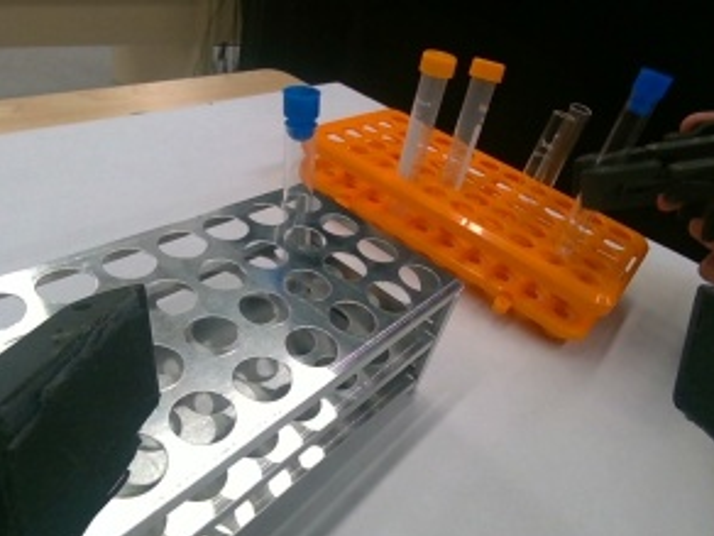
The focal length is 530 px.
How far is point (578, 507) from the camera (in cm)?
24.9
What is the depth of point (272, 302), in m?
0.20
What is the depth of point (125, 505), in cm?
13.0
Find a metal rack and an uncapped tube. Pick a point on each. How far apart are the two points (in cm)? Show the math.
Metal rack: at (245, 304), depth ≈ 19.5 cm
Uncapped tube: at (556, 135), depth ≈ 35.0 cm
Gap across the image ≈ 20.3 cm
Depth gap = 35.0 - 19.5 = 15.5 cm
Straight-line distance = sqrt(gap across the image^2 + depth gap^2) = sqrt(20.3^2 + 15.5^2) = 25.5 cm
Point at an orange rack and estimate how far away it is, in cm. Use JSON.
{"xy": [478, 221], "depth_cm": 34.4}
